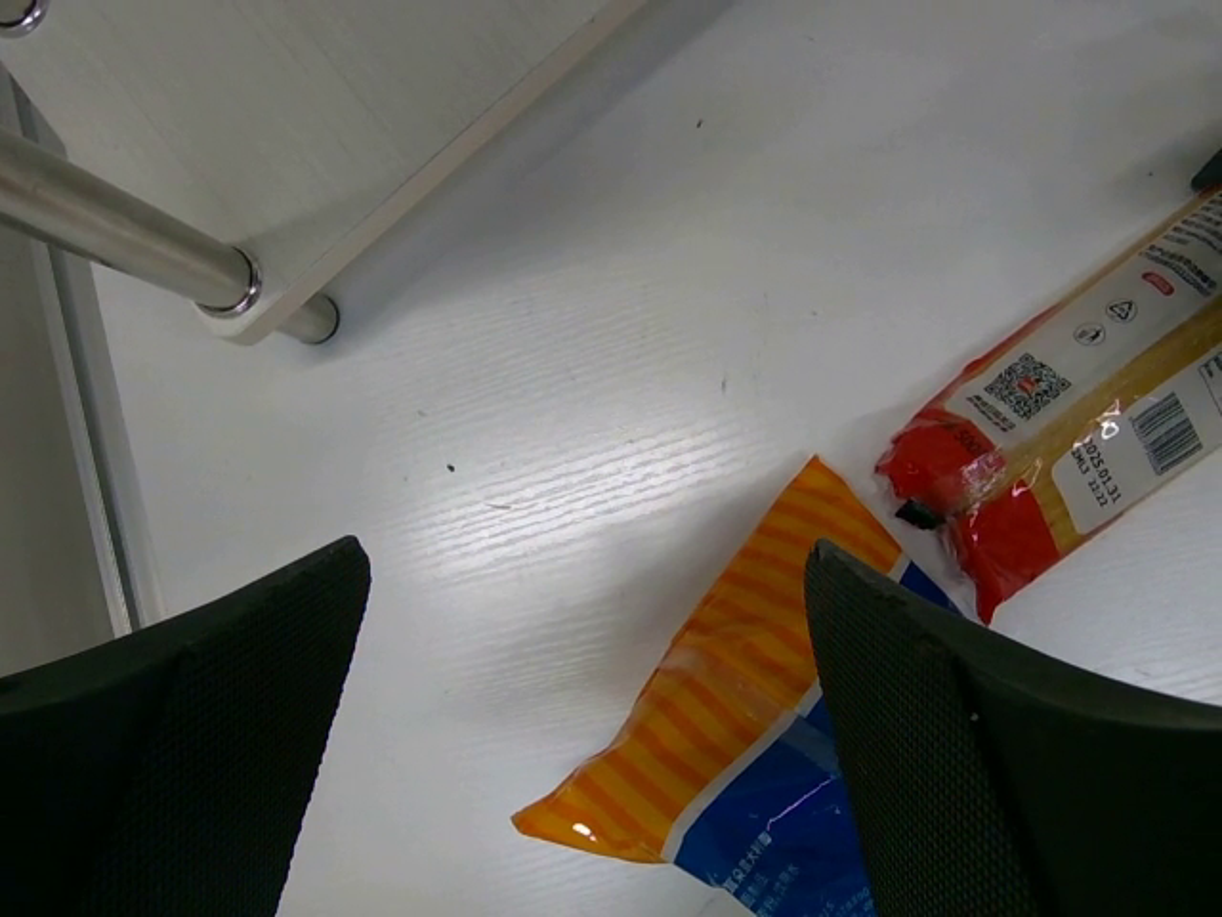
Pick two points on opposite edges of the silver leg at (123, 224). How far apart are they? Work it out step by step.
Physical span ≈ 2.3 cm
Opposite edges: (104, 264), (136, 199)
Span in pixels = √((136 − 104)² + (264 − 199)²) = 72 px
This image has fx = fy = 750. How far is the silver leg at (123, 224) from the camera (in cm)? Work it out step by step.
Depth = focal length × physical span / span in pixels = 750 × 2.3 / 72 = 24.0 cm
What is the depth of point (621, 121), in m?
0.347
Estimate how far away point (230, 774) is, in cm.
9.6
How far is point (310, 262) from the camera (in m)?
0.289
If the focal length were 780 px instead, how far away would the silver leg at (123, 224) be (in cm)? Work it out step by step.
Depth = focal length × physical span / span in pixels = 780 × 2.3 / 72 = 24.9 cm
